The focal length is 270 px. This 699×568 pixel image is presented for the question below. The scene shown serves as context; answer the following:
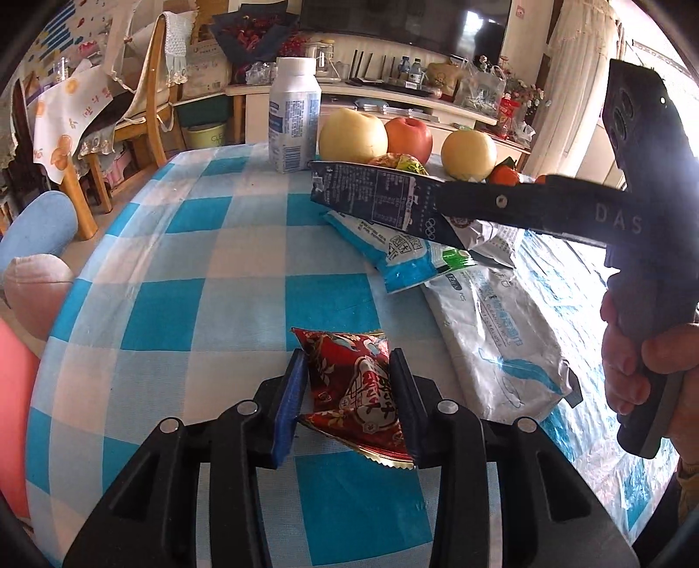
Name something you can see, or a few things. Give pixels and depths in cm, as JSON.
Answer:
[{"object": "carton", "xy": [376, 199], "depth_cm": 16.4}, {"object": "crinkled red foil snack wrapper", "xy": [354, 385], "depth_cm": 10.7}, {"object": "blue-and-white checked table", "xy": [175, 271], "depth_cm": 16.4}]

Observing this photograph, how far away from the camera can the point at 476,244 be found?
5.39 inches

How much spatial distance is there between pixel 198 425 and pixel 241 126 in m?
1.389

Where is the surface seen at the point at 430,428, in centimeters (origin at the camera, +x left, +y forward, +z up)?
(-2.4, 7.1, -4.2)

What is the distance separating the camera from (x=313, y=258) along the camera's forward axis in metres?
0.190

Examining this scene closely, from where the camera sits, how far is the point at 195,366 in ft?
0.403

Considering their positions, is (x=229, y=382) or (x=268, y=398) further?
(x=229, y=382)

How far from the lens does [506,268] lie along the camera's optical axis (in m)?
0.196

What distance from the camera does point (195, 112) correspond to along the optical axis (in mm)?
960

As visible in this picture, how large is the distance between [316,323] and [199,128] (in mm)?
1433

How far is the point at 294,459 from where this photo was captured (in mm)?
102

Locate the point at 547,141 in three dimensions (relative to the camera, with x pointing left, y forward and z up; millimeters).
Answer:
(-1250, 1179, 944)

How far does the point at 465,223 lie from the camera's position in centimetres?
13.1

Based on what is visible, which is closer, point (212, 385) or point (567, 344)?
point (212, 385)

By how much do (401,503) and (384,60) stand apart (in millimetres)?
1738

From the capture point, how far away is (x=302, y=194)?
24.9cm

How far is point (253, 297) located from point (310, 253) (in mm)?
55

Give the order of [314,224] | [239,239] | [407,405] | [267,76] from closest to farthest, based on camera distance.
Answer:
[407,405] → [239,239] → [314,224] → [267,76]
